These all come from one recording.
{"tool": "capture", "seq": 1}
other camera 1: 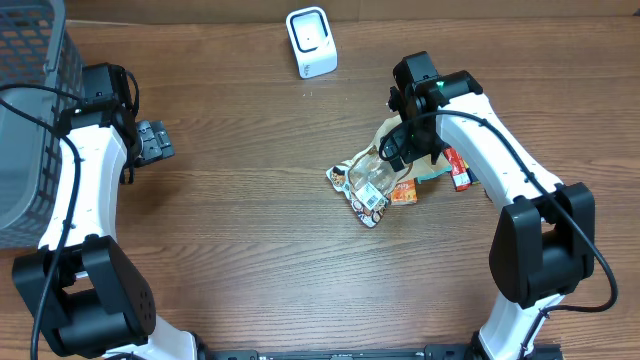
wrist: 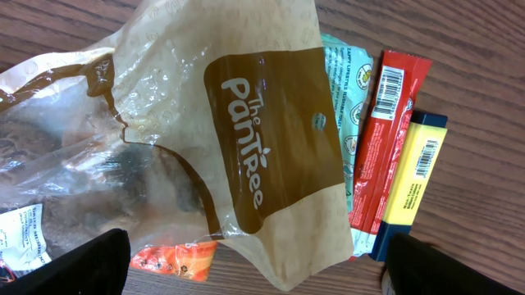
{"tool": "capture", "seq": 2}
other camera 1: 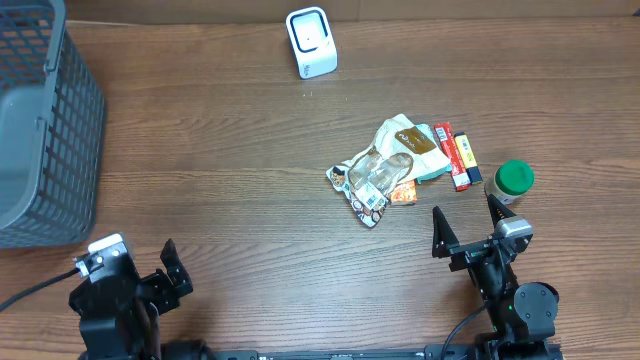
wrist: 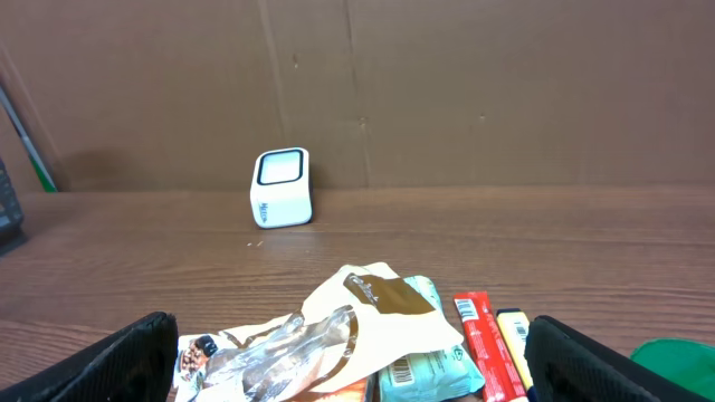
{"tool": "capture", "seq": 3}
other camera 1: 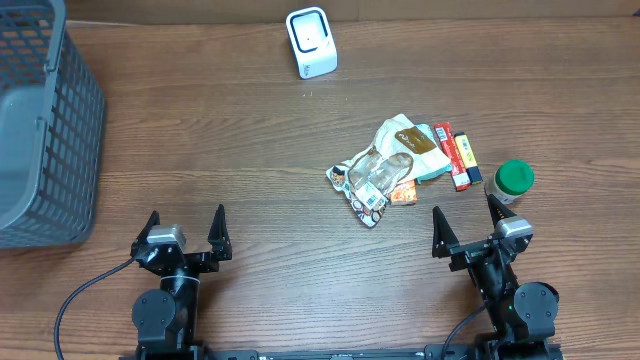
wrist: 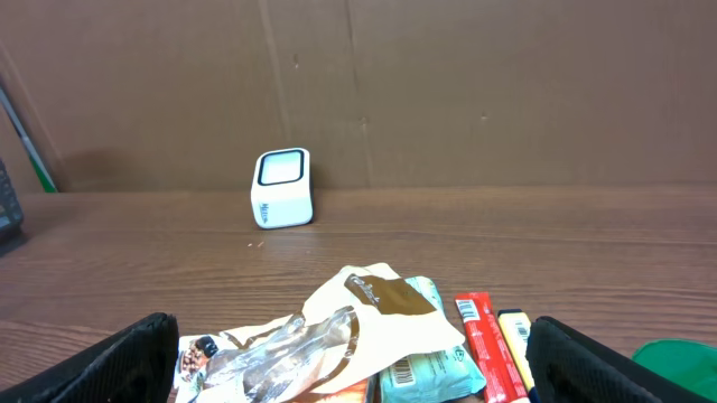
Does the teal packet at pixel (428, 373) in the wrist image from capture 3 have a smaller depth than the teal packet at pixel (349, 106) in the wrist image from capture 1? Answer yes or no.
No.
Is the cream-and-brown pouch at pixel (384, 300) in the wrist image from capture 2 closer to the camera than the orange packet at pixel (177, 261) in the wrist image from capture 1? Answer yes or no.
No.
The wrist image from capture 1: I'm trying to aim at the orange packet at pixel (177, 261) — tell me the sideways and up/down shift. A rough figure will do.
52 mm to the left and 65 mm down.
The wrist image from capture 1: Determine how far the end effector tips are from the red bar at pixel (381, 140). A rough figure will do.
124 mm.
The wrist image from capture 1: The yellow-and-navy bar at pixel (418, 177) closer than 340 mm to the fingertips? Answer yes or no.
Yes.
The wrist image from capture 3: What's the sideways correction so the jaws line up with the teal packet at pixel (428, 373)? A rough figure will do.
53 mm to the right.
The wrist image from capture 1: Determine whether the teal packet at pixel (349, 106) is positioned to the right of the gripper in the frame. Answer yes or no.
Yes.
